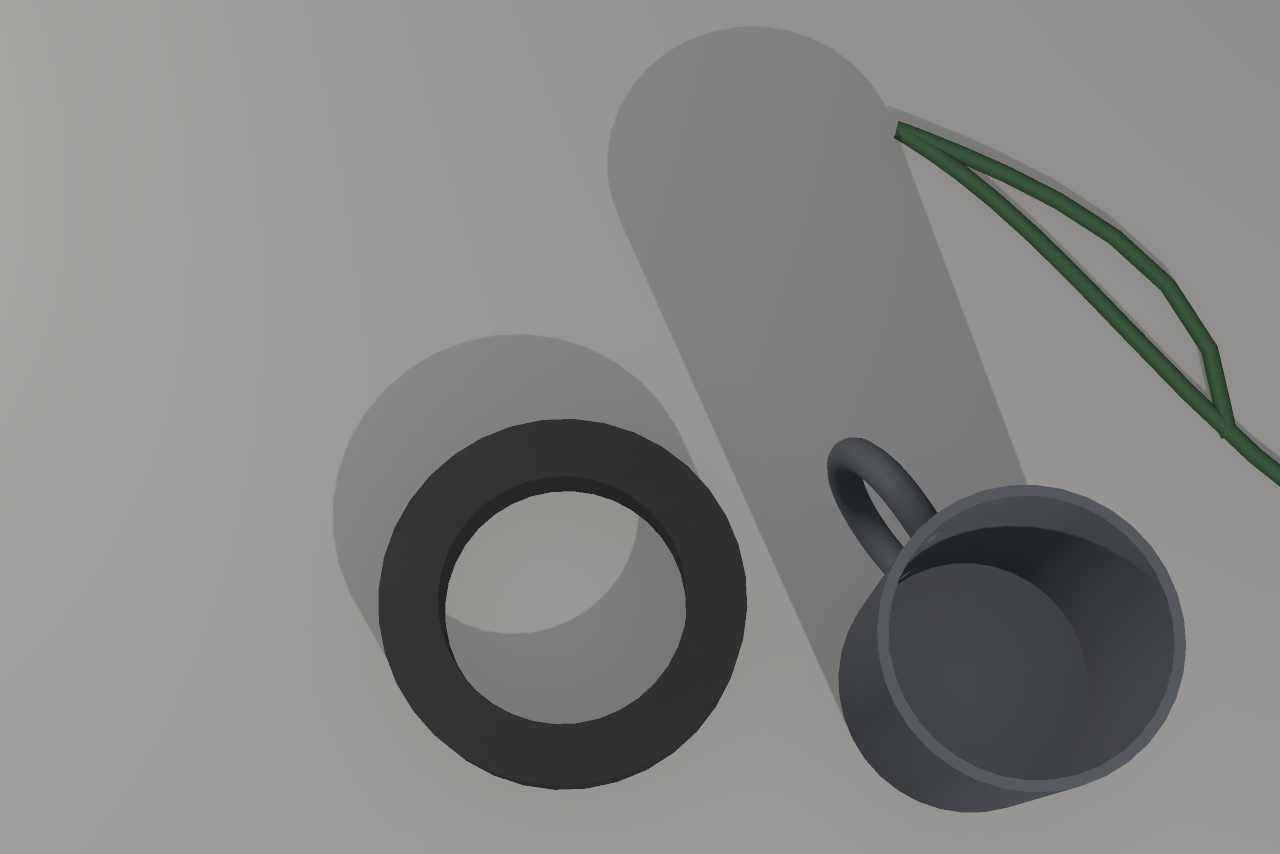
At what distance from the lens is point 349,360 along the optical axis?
0.69 m

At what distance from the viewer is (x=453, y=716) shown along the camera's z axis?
0.64 meters

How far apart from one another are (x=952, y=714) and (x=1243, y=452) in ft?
0.41

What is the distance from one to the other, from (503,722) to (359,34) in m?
0.24

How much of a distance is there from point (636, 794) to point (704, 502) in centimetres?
9.3

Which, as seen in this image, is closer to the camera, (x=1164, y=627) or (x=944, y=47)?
(x=1164, y=627)

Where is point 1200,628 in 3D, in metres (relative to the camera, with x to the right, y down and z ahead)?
(0.176, 0.063, 0.667)

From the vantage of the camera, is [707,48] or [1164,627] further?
[707,48]

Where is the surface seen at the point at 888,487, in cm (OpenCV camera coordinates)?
(6.8, 1.6, 57.6)

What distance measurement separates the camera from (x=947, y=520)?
0.56 m

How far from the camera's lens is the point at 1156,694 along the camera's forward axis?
0.56m

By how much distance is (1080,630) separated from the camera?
2.149 feet

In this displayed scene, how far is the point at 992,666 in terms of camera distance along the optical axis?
66.0 centimetres

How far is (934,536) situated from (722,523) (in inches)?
3.64

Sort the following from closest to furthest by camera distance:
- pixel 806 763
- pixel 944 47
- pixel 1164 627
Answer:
pixel 1164 627 < pixel 806 763 < pixel 944 47

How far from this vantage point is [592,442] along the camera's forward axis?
0.66 metres

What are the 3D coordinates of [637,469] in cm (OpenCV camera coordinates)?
(-0.1, 1.3, 65.4)

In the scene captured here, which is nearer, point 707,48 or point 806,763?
point 806,763

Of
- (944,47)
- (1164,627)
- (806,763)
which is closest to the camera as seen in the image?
(1164,627)

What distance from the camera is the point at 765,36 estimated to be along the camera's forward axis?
71.2cm

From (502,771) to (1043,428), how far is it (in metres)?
0.20

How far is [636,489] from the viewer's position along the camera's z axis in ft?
2.14

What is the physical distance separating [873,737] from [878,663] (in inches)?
2.65
